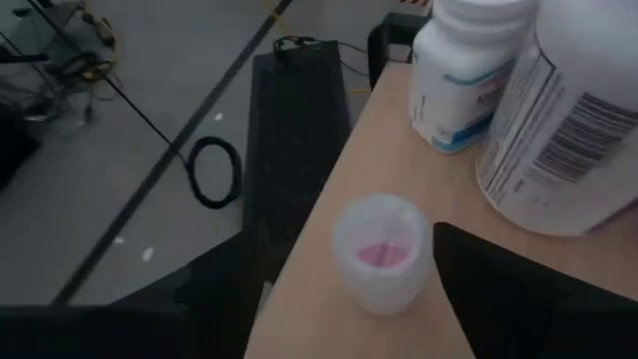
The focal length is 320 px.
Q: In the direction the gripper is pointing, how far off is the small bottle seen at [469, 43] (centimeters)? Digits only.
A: 4.0
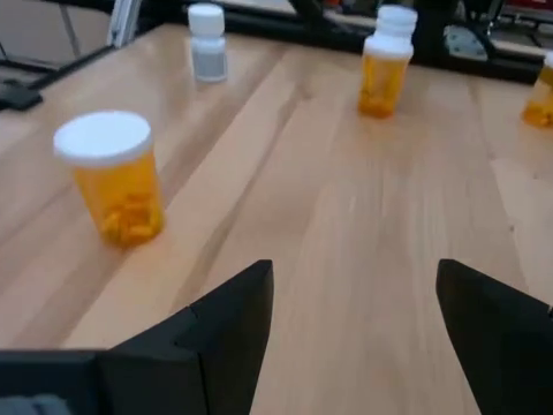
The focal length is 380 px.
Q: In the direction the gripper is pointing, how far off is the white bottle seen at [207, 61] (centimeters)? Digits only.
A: 31.0
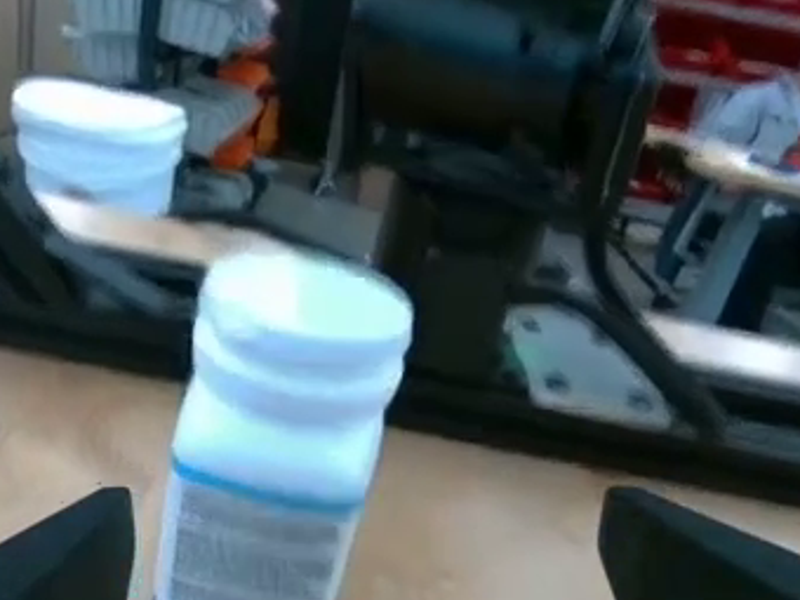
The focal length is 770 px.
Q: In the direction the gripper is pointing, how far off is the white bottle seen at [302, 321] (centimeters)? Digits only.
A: 2.4
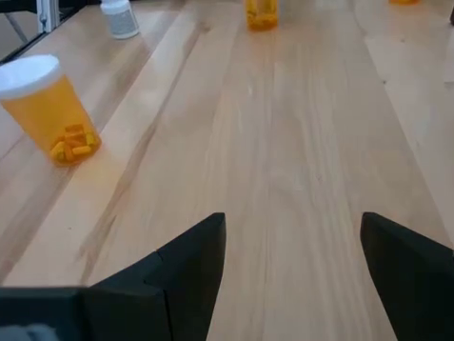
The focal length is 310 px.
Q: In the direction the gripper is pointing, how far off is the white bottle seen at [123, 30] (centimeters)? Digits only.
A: 32.3
